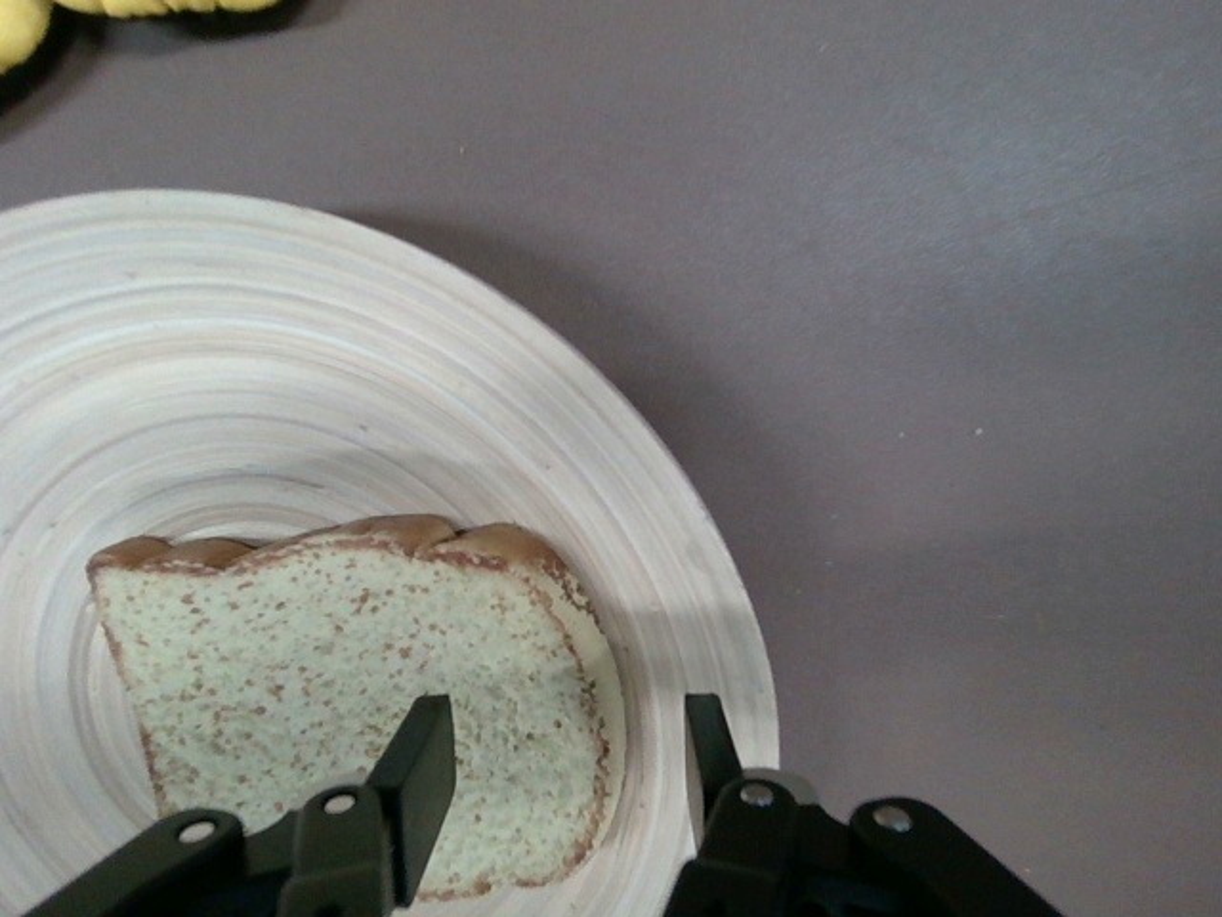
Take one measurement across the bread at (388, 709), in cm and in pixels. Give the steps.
True span ~ 13.6 cm
Edges: (140, 730), (619, 690)
Span in the image = sqrt((619 - 140)**2 + (730 - 690)**2) = 481 px
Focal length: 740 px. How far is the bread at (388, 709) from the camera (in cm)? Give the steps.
Distance from the camera = focal length * true span / span in the image = 740 * 13.6 / 481 = 20.9 cm
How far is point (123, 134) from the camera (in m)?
0.211
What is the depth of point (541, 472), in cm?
18.5
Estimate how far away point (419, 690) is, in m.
0.195
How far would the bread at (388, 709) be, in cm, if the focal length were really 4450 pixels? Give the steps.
Distance from the camera = focal length * true span / span in the image = 4450 * 13.6 / 481 = 125.8 cm
